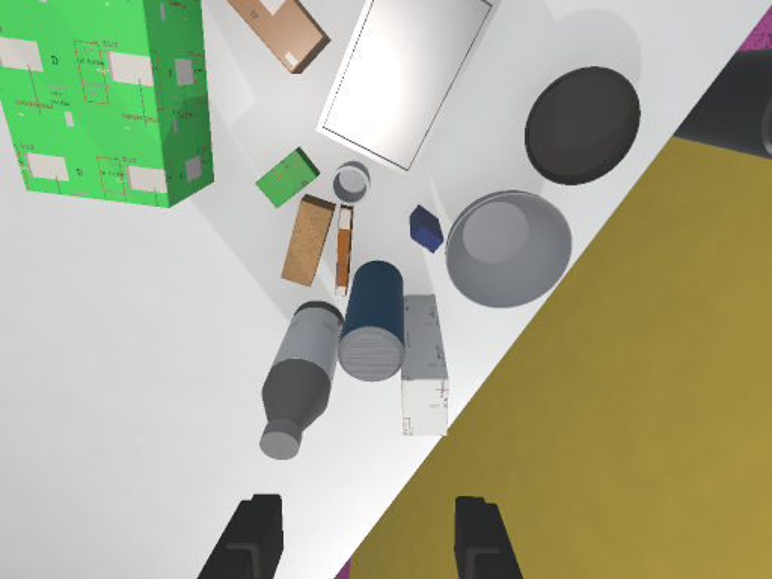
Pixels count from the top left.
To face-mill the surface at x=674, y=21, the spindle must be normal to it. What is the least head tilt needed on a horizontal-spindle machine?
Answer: ~90°.
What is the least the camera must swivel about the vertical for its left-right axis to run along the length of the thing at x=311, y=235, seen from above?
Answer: ~71°.
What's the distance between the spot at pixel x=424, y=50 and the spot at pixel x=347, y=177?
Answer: ~0.122 m.
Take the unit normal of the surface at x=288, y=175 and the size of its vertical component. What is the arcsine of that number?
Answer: ~90°.
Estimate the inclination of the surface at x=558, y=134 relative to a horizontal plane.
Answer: ~0°.
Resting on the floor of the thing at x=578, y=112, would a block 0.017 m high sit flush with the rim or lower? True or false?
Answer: False.
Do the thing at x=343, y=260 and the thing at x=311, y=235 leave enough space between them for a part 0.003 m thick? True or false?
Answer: True.
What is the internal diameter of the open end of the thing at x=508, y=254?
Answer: ~0.107 m.
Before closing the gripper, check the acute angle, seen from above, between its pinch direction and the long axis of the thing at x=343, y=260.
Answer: ~83°.
